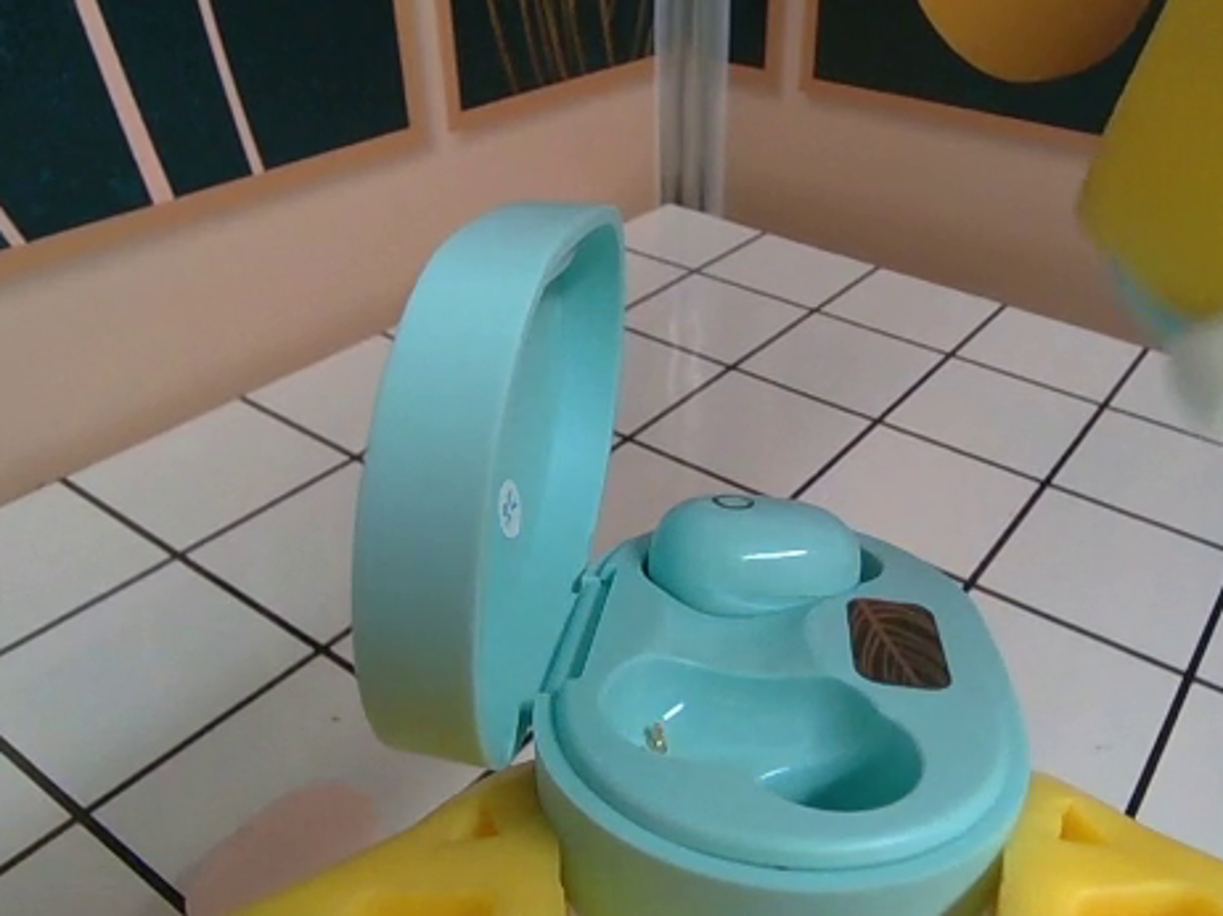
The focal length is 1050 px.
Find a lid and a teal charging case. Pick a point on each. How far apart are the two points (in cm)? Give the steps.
Lid: pixel (477, 483), depth ≈ 7.4 cm
Teal charging case: pixel (782, 734), depth ≈ 8.4 cm
Difference across the image ≈ 3.0 cm
Depth difference = 8.4 − 7.4 = 1.0 cm
Total distance = √(difference across the image² + depth difference²) = √(3.0² + 1.0²) = 3.2 cm
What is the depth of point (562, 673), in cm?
8.6
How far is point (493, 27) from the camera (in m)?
0.674
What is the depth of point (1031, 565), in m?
0.496
